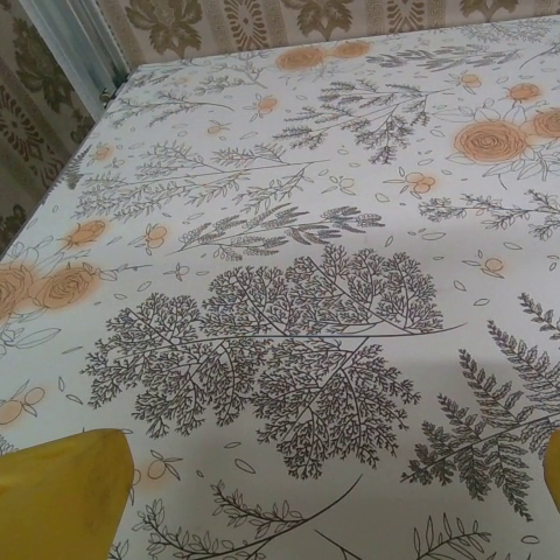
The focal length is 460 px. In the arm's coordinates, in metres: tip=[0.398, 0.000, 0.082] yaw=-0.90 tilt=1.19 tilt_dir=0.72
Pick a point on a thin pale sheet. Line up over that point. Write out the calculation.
Thin pale sheet: at (340, 271)
Where the gripper would land: (380, 528)
Gap right in the image ≈ -0.012 m
Gap up in the image ≈ 0.108 m
Image right, in the arm's axes = (cos(yaw), sin(yaw)) = (cos(-0.90), sin(-0.90)) = (0.622, -0.783)
Image up, in the arm's axes = (-sin(yaw), cos(yaw)) = (0.783, 0.622)
Move = gap right × image right + gap up × image up = -0.012 × (0.622, -0.783) + 0.108 × (0.783, 0.622) = (0.077, 0.077) m
Goal = tip + move = (0.398, 0.000) + (0.077, 0.077) = (0.475, 0.077) m
Distance to move = √(0.077² + 0.077²) = 0.109 m
Already lined up (within 0.02 m)? 0.109 ≥ 0.02, so no
